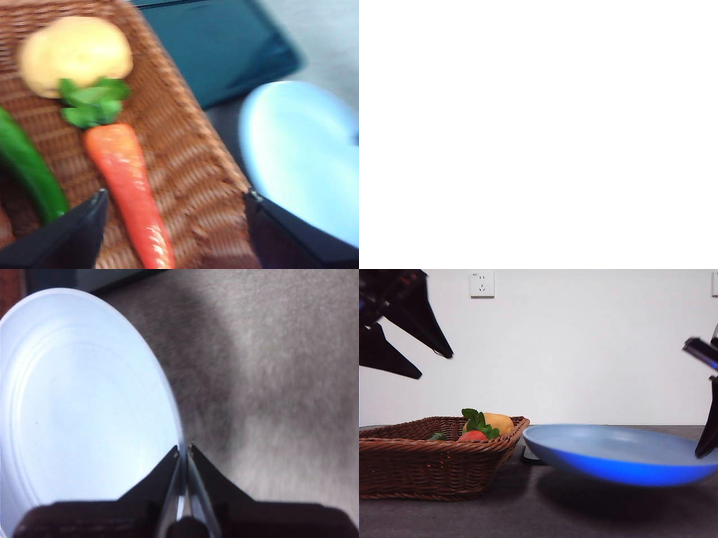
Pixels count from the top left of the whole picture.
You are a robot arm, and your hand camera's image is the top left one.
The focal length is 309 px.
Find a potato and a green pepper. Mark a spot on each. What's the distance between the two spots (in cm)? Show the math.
Potato: at (77, 51), depth ≈ 24.1 cm
Green pepper: at (16, 153), depth ≈ 22.0 cm
Difference in the image plane ≈ 8.6 cm
Depth difference = 24.1 - 22.0 = 2.1 cm
Total distance = sqrt(difference in the image plane^2 + depth difference^2) = sqrt(8.6^2 + 2.1^2) = 8.9 cm
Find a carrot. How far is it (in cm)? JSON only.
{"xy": [130, 194], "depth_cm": 23.6}
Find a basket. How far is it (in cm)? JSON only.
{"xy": [185, 158], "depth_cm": 27.3}
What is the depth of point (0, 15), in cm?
25.1
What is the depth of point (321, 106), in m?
0.421
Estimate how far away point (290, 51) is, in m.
0.455
